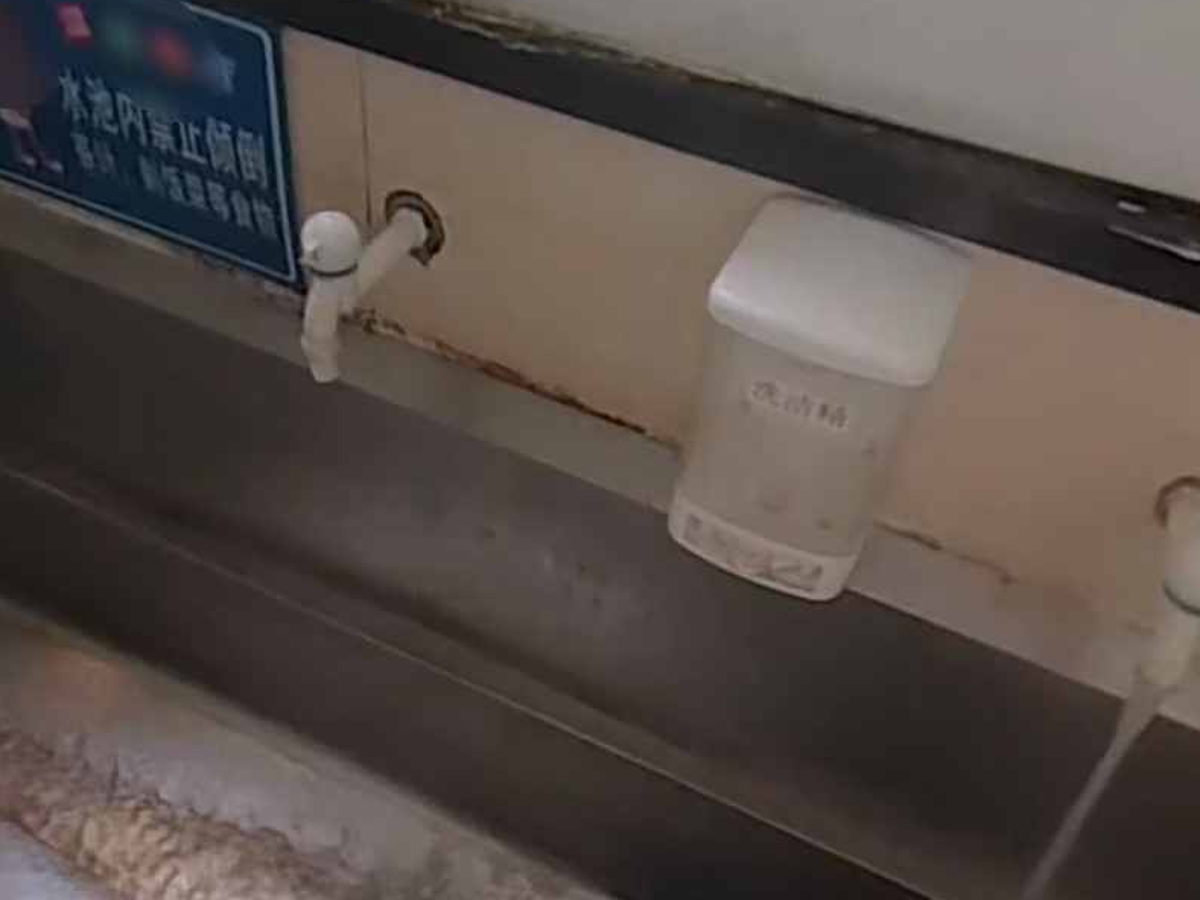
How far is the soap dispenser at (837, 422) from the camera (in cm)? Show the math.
Endpoints: (868, 214), (732, 574)
True size ≈ 20.9 cm
Size in pixels = sqrt((868 - 732)^2 + (574 - 214)^2) = 385 px
Focal length ≈ 1160 px
Distance = focal length * true size / size in pixels = 1160 * 20.9 / 385 = 63.0 cm
